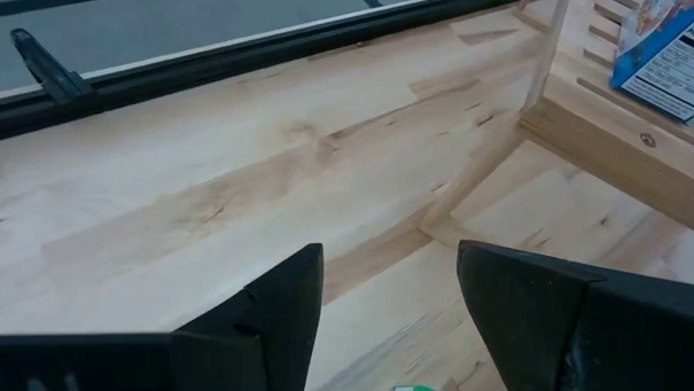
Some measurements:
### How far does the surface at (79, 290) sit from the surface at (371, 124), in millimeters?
274 millimeters.

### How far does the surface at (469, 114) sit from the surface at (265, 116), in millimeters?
226 millimeters.

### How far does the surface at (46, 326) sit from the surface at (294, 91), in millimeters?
269 millimeters.

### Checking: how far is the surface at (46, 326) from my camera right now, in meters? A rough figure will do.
0.23 meters.

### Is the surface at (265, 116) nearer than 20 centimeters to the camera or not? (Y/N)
N.

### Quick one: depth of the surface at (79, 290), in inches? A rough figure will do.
10 inches.

